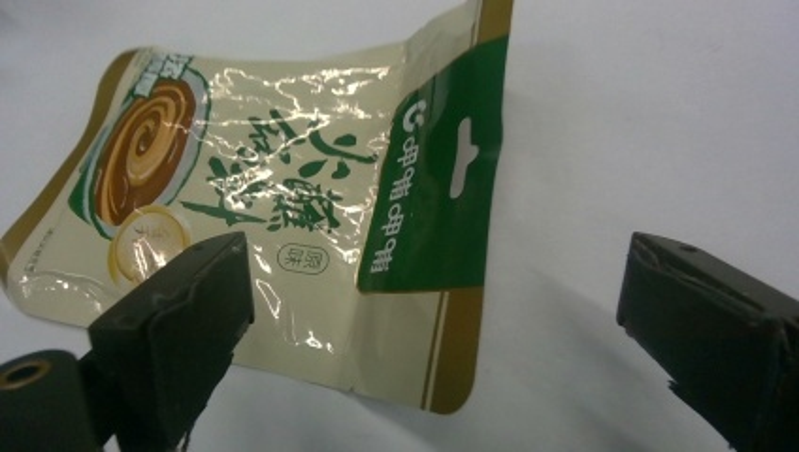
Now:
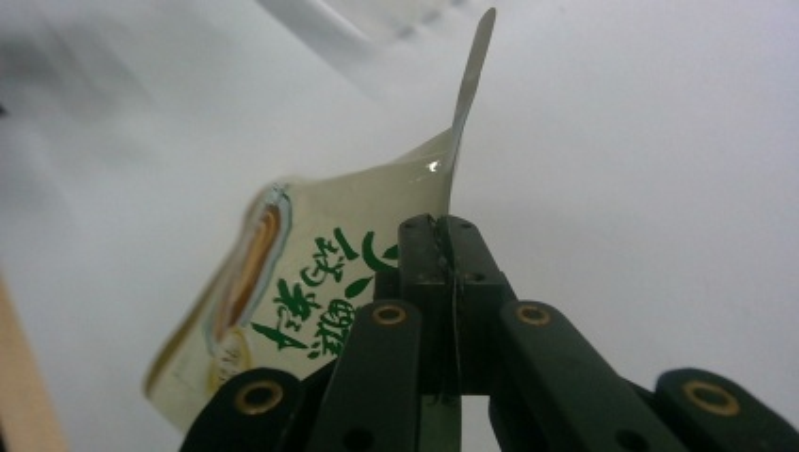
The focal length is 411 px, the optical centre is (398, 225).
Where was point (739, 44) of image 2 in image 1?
out of view
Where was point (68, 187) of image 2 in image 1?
out of view
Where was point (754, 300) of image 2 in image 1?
[726, 36]
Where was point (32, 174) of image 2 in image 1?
out of view
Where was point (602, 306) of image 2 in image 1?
[540, 86]
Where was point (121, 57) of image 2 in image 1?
out of view
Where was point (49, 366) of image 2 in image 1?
out of view
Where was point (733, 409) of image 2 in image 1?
on the gripper
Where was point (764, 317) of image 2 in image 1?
[741, 49]
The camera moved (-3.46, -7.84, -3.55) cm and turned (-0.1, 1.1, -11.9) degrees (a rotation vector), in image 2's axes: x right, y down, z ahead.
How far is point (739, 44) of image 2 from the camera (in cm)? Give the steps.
Same point in image 1: out of view, so can't triangulate
Depth by eye ~ 26.5 cm
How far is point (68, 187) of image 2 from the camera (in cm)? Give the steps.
Same point in image 1: out of view, so can't triangulate
Depth by eye ~ 23.6 cm
